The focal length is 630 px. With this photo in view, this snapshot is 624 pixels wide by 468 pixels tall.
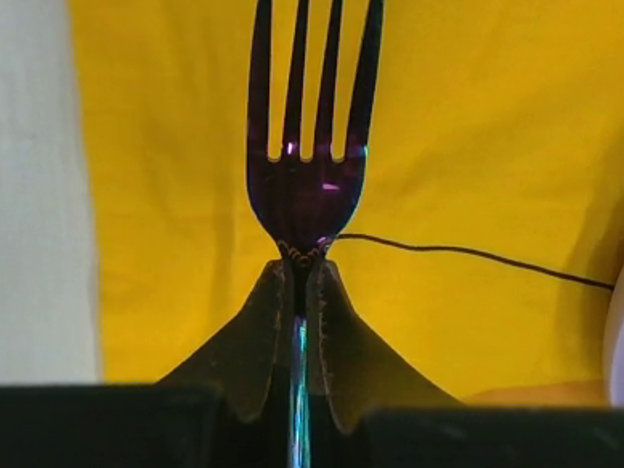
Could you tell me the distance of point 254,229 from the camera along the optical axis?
0.183 m

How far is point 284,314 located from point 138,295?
93mm

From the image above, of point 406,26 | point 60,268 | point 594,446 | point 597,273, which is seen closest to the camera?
point 594,446

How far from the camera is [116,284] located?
0.606ft

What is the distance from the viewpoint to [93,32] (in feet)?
0.485

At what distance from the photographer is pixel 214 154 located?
16.9 centimetres

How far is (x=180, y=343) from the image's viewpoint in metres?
0.200

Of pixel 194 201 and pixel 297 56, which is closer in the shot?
pixel 297 56

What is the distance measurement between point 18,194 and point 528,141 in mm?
145

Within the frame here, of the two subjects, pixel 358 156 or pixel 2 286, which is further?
pixel 2 286

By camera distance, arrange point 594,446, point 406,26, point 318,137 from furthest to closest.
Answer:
point 406,26 → point 318,137 → point 594,446

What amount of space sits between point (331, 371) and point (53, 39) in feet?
0.367

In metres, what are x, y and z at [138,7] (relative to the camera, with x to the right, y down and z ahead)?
(-0.042, -0.055, 0.147)

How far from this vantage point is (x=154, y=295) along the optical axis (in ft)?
0.620

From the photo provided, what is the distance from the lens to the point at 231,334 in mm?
98

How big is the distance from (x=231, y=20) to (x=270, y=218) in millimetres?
54

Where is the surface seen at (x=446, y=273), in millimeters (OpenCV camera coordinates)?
(43, 12, 204)

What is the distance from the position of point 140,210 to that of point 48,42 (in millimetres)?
50

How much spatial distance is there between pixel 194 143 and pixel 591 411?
0.144 metres

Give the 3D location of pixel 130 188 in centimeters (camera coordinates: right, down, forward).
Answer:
(-5.0, -1.3, 17.0)

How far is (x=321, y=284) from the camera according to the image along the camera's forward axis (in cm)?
12.5

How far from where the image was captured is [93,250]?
179 millimetres
